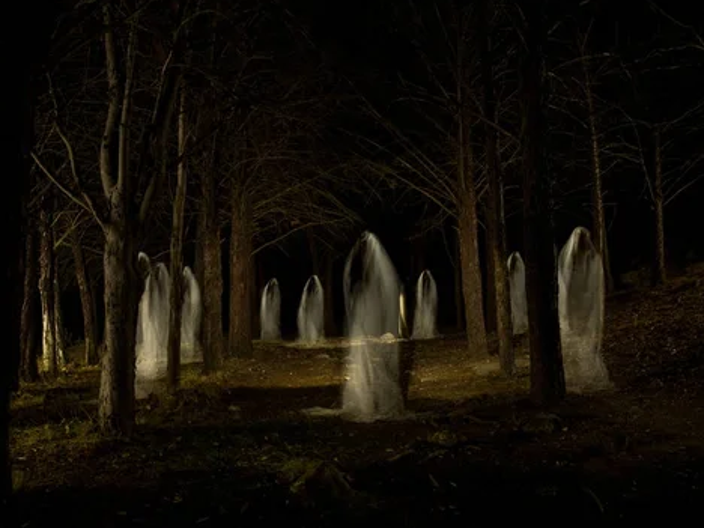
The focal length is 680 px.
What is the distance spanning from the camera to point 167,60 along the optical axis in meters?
9.57

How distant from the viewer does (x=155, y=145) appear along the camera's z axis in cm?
975

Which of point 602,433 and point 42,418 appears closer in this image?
point 602,433

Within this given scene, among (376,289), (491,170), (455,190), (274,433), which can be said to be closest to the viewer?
(274,433)

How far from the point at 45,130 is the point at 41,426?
22.2 feet

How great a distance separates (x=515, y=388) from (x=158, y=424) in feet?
21.1

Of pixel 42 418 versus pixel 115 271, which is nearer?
pixel 115 271

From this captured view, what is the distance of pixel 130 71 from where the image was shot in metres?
9.31

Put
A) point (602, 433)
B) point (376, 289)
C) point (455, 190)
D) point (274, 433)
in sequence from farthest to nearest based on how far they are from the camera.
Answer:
point (376, 289)
point (455, 190)
point (274, 433)
point (602, 433)

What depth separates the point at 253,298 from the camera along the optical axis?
33.2 metres

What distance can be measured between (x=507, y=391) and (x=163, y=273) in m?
29.0

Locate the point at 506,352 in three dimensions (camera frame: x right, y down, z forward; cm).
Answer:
(329, 189, 1430)

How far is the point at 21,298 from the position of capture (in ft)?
51.6

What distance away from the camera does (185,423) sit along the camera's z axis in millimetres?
10480

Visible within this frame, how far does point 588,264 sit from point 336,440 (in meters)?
22.0

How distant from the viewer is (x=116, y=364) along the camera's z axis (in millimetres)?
9253

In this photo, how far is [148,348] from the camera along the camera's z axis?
30.9 meters

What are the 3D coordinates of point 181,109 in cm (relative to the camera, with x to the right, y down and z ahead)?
(-349, -318, 1403)

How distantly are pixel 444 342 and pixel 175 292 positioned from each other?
14173 millimetres

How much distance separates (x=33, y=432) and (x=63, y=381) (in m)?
8.46

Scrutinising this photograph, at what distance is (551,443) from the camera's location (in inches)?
309

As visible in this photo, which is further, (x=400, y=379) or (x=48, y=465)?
(x=400, y=379)

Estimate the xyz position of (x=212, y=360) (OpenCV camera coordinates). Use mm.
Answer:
(-3714, 2574, 18228)
